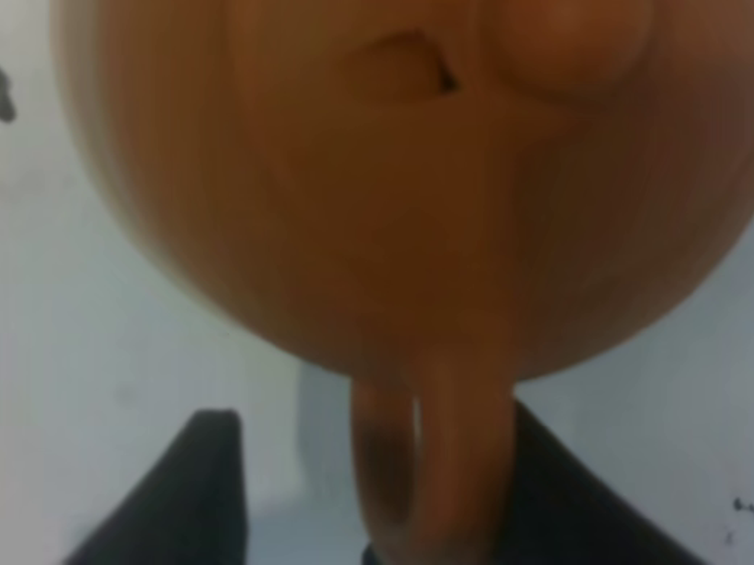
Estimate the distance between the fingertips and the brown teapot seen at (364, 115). About 0.054 metres.
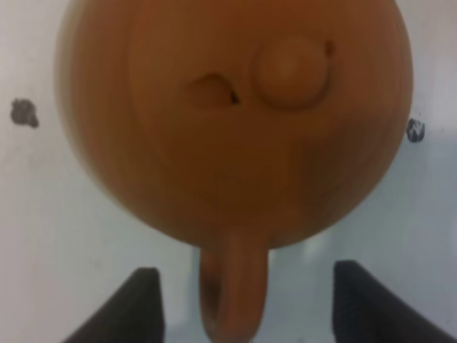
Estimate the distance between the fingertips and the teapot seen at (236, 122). About 0.053 metres.
